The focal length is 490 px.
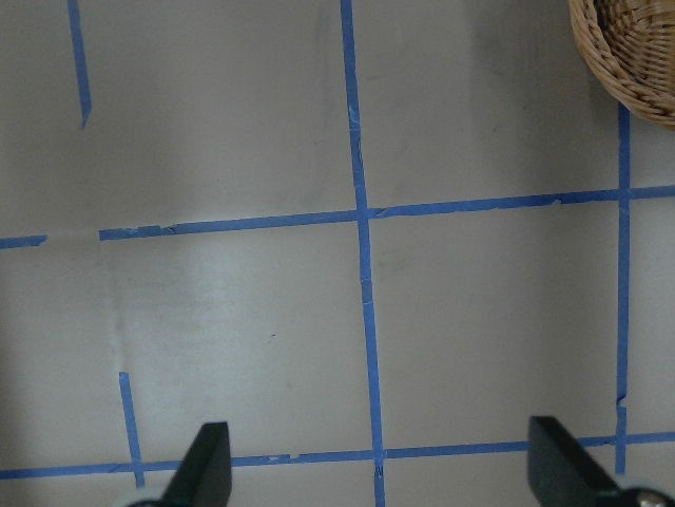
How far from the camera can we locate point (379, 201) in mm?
446

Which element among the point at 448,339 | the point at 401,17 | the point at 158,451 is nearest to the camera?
the point at 401,17

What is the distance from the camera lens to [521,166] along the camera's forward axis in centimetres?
43.7

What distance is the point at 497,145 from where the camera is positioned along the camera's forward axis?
0.43 metres

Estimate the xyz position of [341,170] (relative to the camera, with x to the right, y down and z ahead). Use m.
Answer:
(0.001, -0.075, 0.443)

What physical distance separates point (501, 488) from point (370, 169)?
1.110 feet

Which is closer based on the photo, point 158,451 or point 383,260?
point 383,260

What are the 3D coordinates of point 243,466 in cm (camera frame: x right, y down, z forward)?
(-9.7, 21.4, 49.3)

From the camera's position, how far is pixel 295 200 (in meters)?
0.45

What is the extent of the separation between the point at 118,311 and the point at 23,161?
0.538 feet

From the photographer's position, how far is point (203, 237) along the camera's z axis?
45.8 cm

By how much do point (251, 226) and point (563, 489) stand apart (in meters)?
0.37

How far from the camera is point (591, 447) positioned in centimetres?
47.5

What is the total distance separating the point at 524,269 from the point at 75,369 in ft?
1.46

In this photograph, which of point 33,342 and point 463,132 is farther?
point 33,342

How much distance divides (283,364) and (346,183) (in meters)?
0.18

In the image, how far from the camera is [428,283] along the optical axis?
456 mm

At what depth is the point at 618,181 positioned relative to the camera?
436 mm

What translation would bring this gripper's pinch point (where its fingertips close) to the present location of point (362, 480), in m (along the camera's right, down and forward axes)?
(0.011, 0.168, 0.329)

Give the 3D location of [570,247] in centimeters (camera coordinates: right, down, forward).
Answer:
(21.0, -0.5, 44.6)

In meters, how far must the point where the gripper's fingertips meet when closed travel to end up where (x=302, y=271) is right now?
0.31

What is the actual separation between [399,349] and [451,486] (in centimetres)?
15.2

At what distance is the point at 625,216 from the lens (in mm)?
440

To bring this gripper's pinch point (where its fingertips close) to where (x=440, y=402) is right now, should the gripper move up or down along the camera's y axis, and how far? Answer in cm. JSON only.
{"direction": "down", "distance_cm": 8.7}

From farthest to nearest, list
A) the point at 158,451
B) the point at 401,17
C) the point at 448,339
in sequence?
1. the point at 158,451
2. the point at 448,339
3. the point at 401,17

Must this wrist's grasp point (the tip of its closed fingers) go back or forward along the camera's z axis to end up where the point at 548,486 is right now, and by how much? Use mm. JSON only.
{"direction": "back", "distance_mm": 30}
